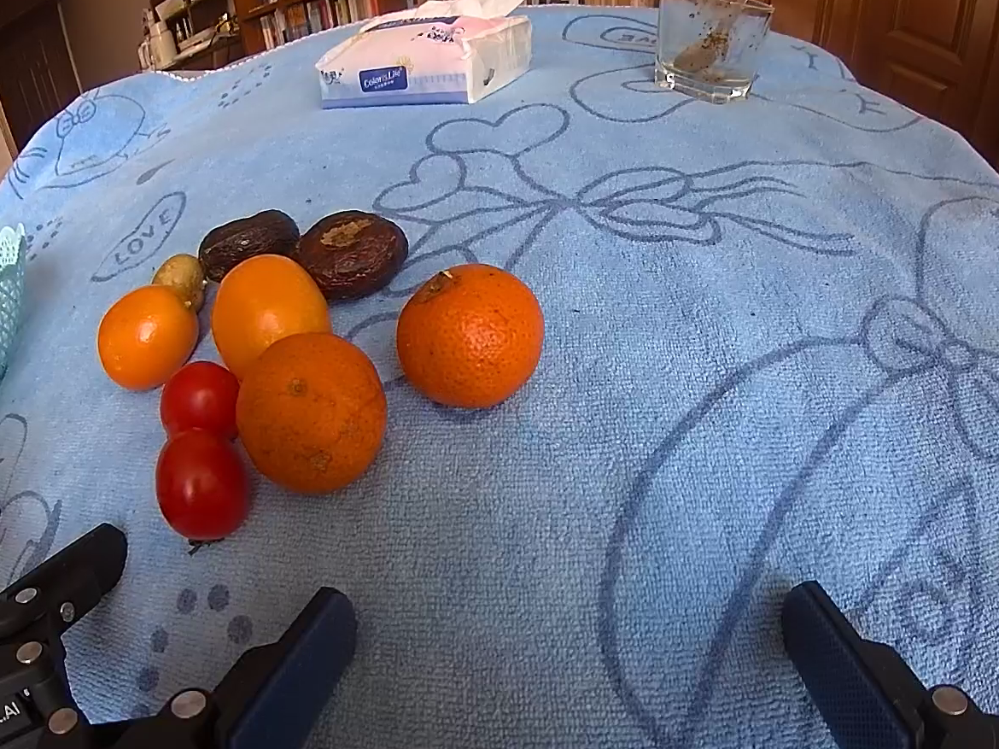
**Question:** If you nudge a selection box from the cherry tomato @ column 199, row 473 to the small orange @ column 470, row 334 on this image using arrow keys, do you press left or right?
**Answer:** right

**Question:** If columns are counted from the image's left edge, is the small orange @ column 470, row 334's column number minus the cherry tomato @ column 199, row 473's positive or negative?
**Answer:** positive

